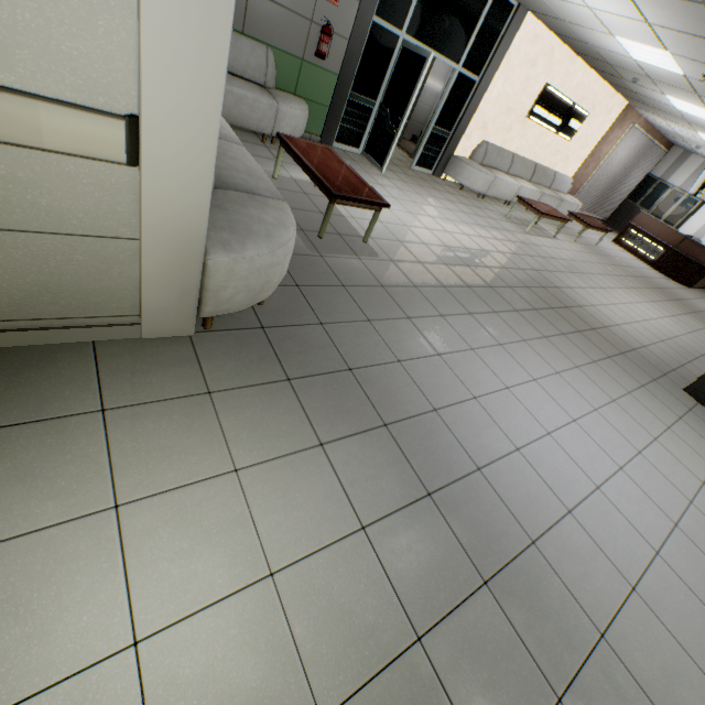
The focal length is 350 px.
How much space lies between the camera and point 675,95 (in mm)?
7242

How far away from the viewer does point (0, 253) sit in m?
1.49

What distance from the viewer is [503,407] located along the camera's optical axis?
118 inches

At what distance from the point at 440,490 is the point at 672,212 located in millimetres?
17084

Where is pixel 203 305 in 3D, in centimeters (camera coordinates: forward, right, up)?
(214, -90, 28)

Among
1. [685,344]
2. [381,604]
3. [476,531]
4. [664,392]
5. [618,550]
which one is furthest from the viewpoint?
[685,344]

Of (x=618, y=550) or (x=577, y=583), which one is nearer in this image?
(x=577, y=583)

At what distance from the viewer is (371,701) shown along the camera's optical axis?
1339 millimetres

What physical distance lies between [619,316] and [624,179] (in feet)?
34.7

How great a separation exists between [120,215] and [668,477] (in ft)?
15.0

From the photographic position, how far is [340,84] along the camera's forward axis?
249 inches

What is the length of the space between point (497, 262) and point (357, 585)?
543cm

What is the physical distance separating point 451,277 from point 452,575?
3.60 m

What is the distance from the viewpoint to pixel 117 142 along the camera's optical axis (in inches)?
53.6

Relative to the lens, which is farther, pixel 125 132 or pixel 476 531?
pixel 476 531

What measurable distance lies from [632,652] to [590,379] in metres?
2.79

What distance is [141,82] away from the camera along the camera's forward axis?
4.23 ft

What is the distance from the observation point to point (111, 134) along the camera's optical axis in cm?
134

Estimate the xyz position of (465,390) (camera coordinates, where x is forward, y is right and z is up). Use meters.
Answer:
(2.96, 0.95, -0.32)

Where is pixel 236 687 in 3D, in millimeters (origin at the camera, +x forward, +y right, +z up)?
(1228, -405, -1168)

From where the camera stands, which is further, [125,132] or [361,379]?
[361,379]

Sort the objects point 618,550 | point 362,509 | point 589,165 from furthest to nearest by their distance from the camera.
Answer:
point 589,165 → point 618,550 → point 362,509

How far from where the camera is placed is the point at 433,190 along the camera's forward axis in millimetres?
7750
